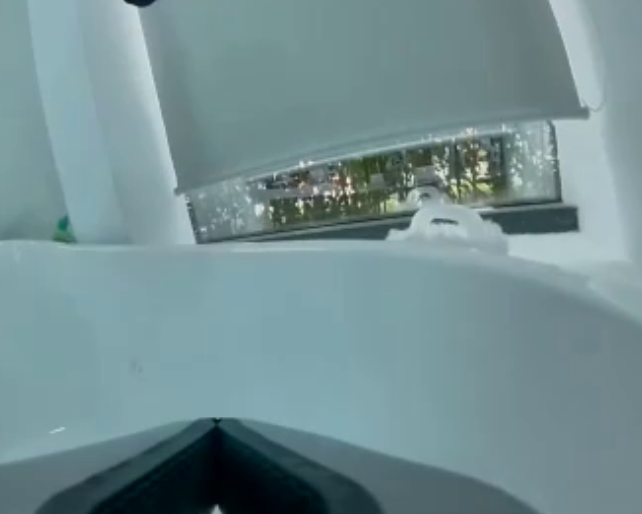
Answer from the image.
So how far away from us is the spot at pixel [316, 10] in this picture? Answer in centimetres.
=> About 41.3 cm
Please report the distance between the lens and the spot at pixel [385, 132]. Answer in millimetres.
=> About 440 mm
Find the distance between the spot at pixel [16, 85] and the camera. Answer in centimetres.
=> About 54.0 cm
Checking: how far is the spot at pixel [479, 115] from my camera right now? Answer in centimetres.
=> About 40.5 cm
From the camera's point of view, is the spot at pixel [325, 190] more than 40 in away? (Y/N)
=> N
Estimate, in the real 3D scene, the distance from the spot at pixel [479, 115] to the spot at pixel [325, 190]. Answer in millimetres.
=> About 419 mm
